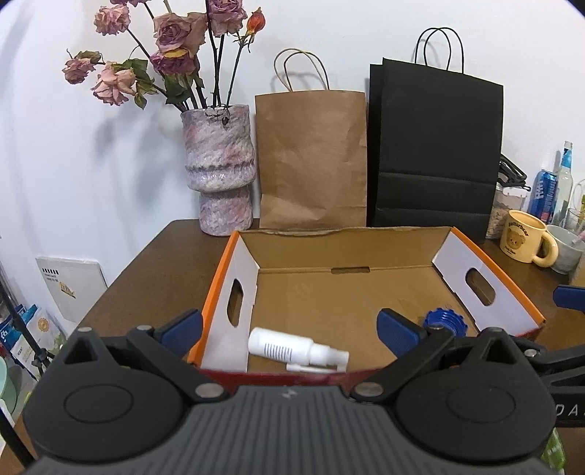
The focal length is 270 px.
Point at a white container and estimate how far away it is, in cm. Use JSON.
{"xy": [508, 198], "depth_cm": 43.0}
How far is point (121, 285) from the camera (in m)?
0.375
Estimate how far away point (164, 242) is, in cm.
50.4
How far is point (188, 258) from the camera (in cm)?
45.0
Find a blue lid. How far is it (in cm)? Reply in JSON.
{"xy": [441, 317], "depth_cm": 26.9}
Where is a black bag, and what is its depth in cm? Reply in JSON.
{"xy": [435, 122], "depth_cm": 38.8}
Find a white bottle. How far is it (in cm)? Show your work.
Pixel: (269, 344)
Edge pixels: (295, 364), (301, 336)
Size in pixels = √((301 - 295)² + (364 - 336)²) = 29 px
Real size ≈ 2.7 cm
Depth = focal length × real size / size in pixels = 270 × 2.7 / 29 = 25.1 cm
